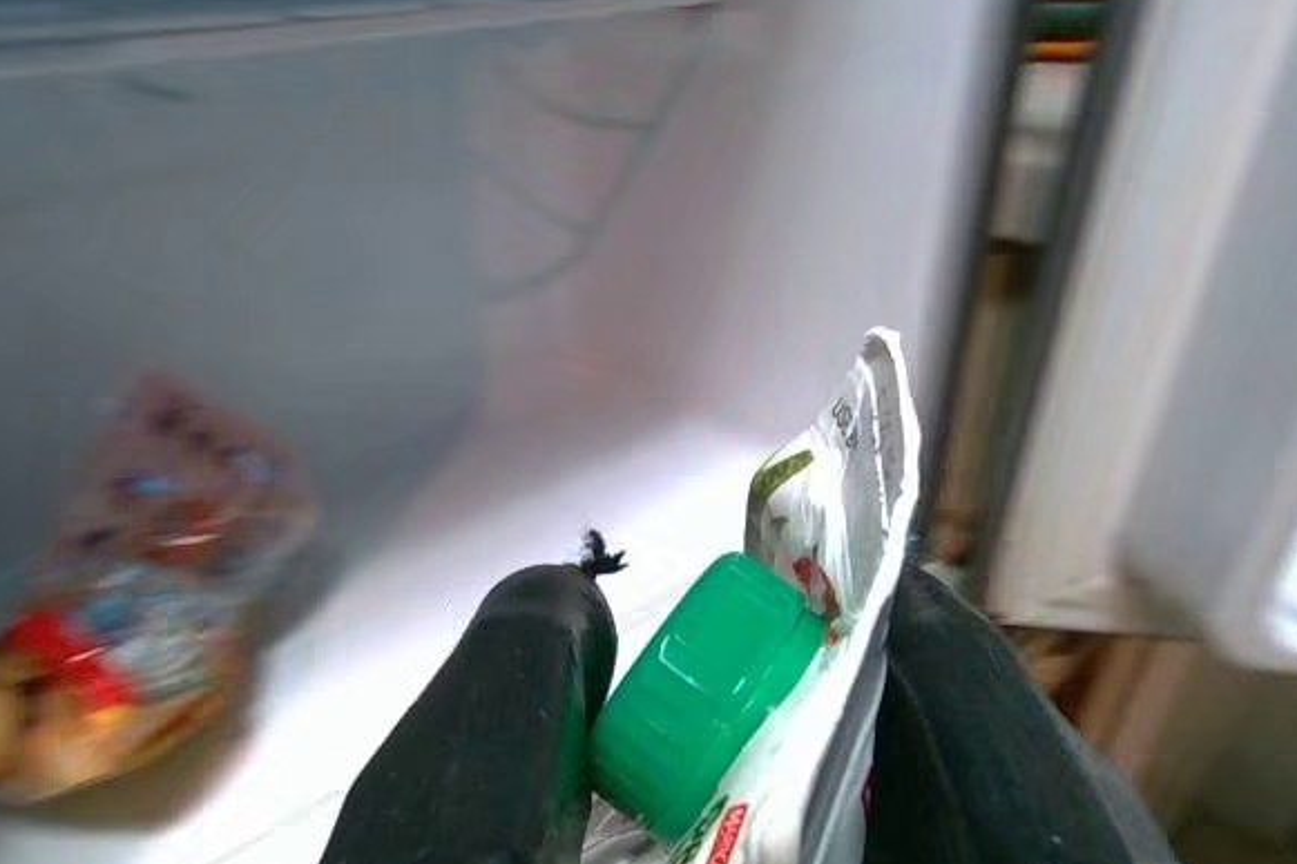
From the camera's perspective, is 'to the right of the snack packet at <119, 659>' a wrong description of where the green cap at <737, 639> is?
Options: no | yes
no

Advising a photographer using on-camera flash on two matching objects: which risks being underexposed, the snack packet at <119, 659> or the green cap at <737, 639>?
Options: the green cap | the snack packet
the snack packet

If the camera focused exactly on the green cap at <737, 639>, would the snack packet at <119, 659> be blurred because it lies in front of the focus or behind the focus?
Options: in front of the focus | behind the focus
behind the focus

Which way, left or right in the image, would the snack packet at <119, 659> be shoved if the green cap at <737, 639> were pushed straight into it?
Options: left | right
left

